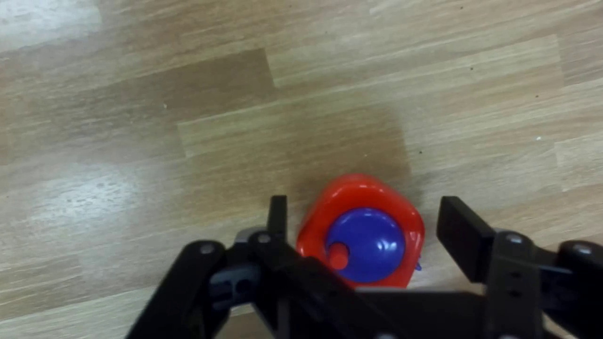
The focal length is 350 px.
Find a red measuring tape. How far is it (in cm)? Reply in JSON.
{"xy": [370, 236], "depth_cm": 15.1}
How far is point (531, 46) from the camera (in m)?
0.174
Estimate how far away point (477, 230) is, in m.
0.129
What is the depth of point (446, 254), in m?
0.187
